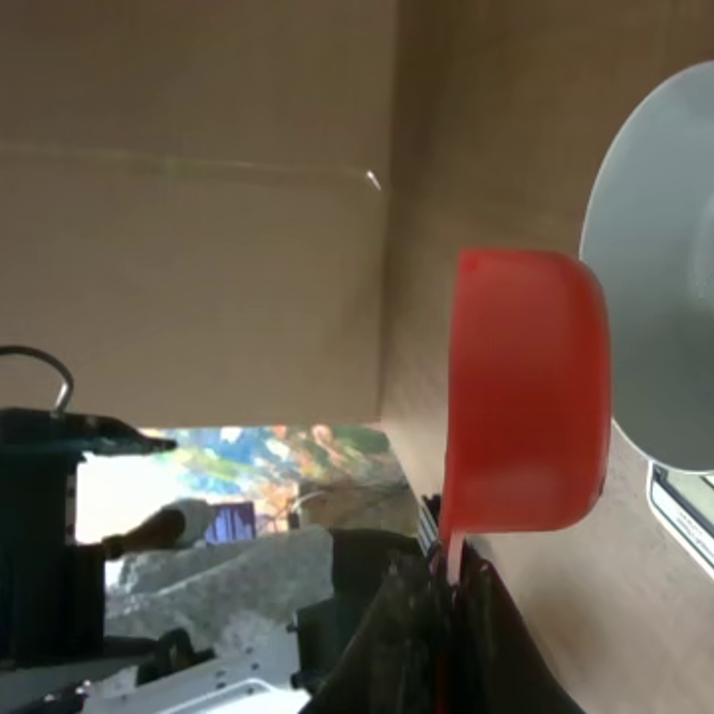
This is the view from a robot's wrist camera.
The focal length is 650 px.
Is the scoop at 528,413 wider than 6 cm across? Answer yes or no.
No.
Which side of the image should the scoop at 528,413 move toward to become horizontally centred?
Left.
